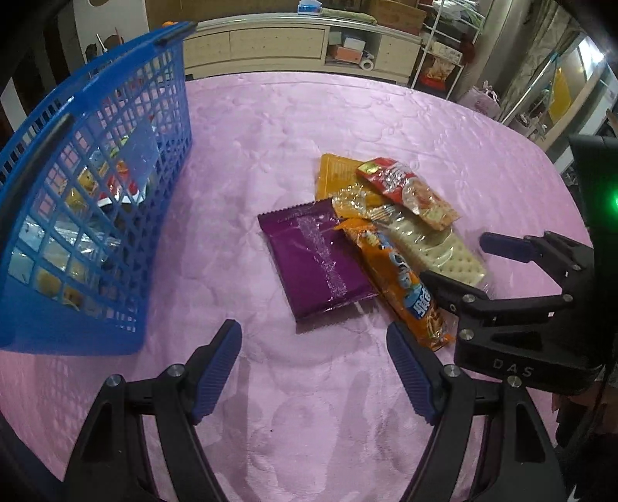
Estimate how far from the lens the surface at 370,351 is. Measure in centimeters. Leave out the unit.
14.3
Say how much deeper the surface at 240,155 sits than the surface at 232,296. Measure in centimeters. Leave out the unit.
5.1
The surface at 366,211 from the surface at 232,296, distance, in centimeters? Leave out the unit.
10.9
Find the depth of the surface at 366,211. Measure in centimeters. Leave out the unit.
16.3
